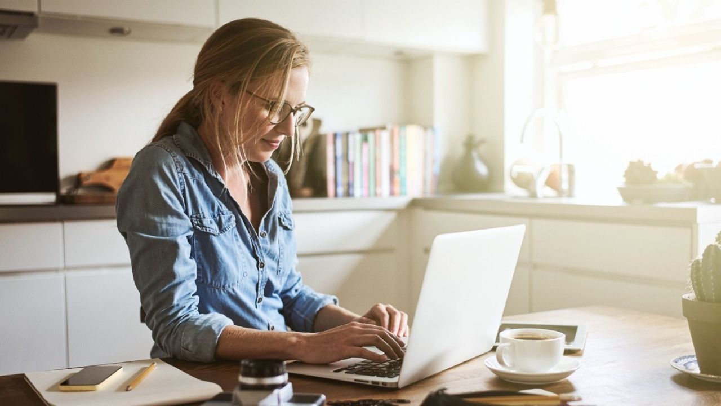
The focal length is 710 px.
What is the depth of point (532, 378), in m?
0.988
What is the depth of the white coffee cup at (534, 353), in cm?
99.9
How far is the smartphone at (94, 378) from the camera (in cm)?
96.7
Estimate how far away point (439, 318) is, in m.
1.046
